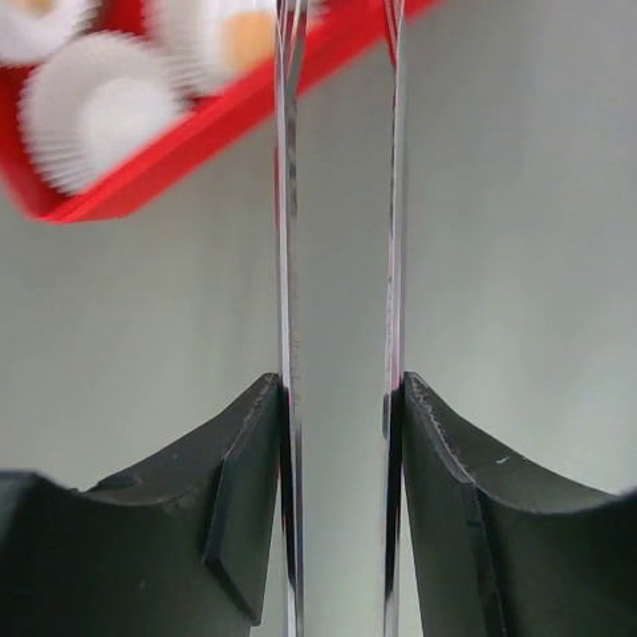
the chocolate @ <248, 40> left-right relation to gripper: Left.
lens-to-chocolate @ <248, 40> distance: 25cm.
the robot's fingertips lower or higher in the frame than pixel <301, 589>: Higher.
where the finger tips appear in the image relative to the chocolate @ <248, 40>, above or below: Below.
